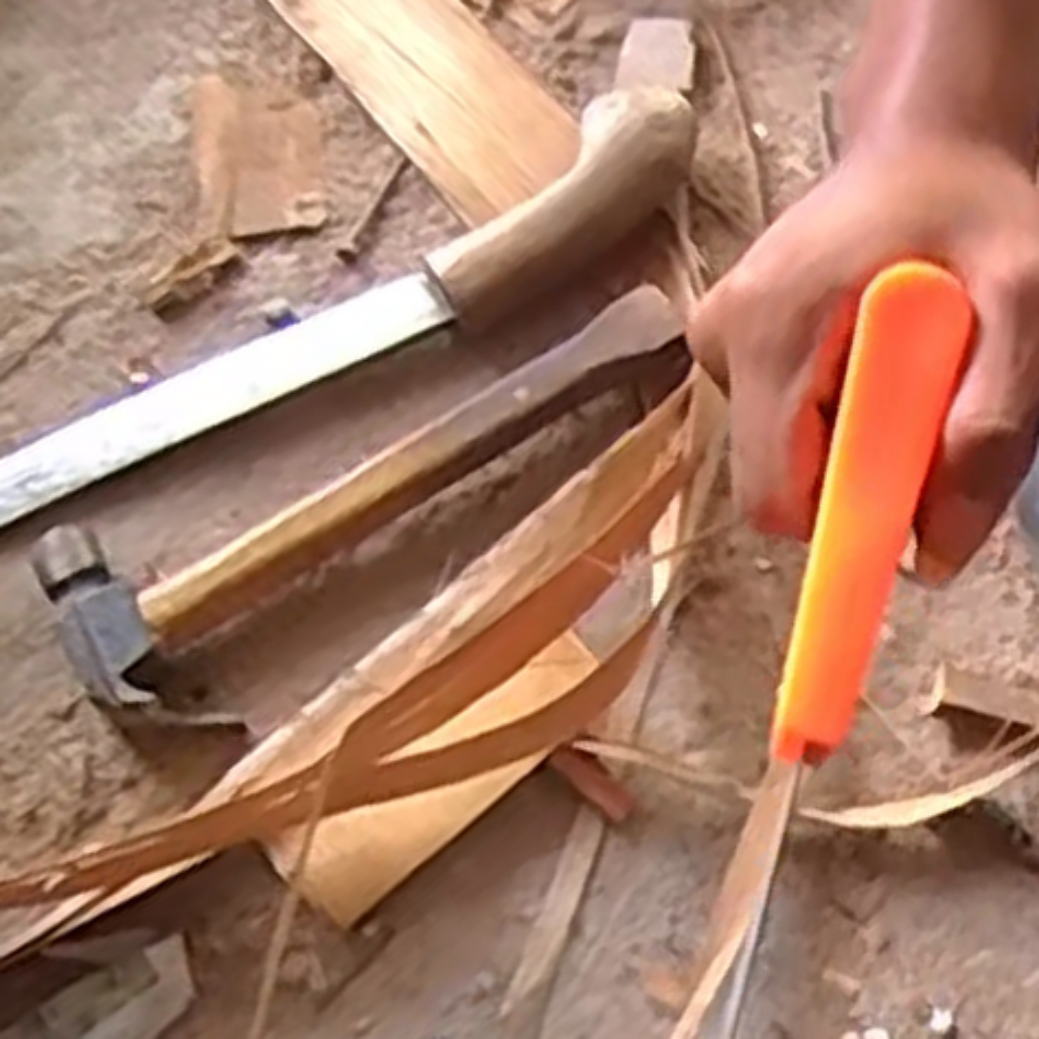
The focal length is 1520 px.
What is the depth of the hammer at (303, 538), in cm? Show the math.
Edge pixels: (45, 603), (681, 340)
True span parallel to the image plane ~ 25.2 cm
Span in the image = sqrt((681 - 45)**2 + (603 - 340)**2) = 688 px
Distance from the camera = focal length * true span / span in the image = 1520 * 25.2 / 688 = 55.7 cm
